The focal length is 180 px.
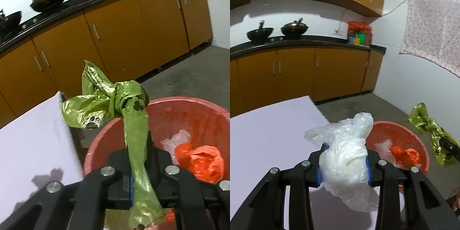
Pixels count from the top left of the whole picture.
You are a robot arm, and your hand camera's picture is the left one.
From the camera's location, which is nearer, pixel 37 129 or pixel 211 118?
pixel 211 118

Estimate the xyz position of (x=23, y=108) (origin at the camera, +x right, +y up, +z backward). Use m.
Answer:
(-0.662, 0.032, -1.134)

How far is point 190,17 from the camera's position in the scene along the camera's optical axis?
1231 mm

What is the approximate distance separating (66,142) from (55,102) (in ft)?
0.676

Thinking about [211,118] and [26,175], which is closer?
[211,118]

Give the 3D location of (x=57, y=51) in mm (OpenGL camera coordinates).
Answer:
(-385, 402, -1045)

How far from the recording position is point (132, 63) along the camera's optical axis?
1.280 metres

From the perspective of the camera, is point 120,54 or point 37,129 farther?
point 120,54

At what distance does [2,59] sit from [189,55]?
62.25 inches

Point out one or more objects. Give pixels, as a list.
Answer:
- green bag (123,113)

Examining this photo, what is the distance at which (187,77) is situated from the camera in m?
1.241

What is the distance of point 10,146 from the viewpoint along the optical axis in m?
0.447

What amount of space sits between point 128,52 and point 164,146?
0.985 m

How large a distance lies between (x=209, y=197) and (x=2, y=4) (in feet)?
6.040

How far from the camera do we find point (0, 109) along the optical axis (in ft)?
3.505

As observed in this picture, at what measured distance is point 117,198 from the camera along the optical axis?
73 millimetres

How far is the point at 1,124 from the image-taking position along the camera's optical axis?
1.119m

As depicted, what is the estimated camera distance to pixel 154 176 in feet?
0.270
